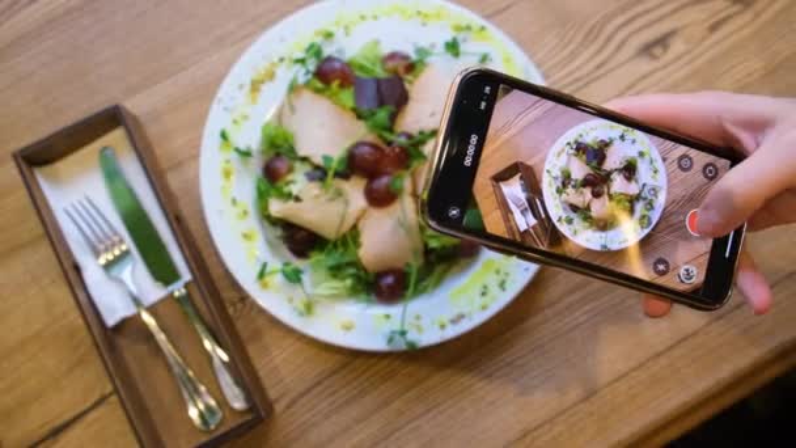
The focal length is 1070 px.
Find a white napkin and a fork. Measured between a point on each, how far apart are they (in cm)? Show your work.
White napkin: at (92, 184), depth ≈ 68.1 cm
Fork: at (122, 273), depth ≈ 66.6 cm
Offset in the image plane ≈ 6.0 cm
Depth offset = 68.1 − 66.6 = 1.5 cm
Distance = √(offset in the image plane² + depth offset²) = √(6.0² + 1.5²) = 6.2 cm
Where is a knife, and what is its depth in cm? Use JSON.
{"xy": [165, 270], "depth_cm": 66.3}
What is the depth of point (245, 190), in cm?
67.0
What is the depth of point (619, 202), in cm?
59.5
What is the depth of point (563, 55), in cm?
69.8
